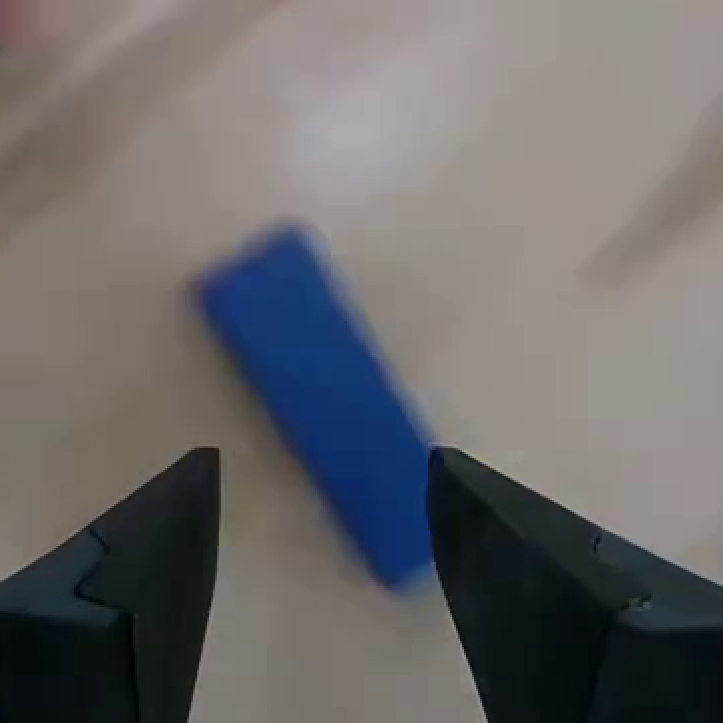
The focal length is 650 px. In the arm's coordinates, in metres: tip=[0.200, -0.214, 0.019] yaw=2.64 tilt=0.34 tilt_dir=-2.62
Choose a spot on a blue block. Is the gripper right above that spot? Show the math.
Blue block: pixel (282, 320)
Where the gripper would land: (305, 458)
Offset right in the picture ≈ -0.005 m
Offset up in the picture ≈ 0.027 m
Picture right, in the arm's axes = (cos(yaw), sin(yaw)) = (cos(2.64), sin(2.64)) = (-0.877, 0.481)
Picture up, in the arm's axes = (-sin(yaw), cos(yaw)) = (-0.481, -0.877)
Move = offset right · picture right + offset up · picture up = -0.005 · (-0.877, 0.481) + 0.027 · (-0.481, -0.877) = (-0.009, -0.026) m
Goal = tip + move = (0.200, -0.214) + (-0.009, -0.026) = (0.191, -0.240) m
Length of the move = √((-0.009)² + (-0.026)²) = 0.028 m
Lined up (within 0.02 m)? 0.028 ≥ 0.02, so no
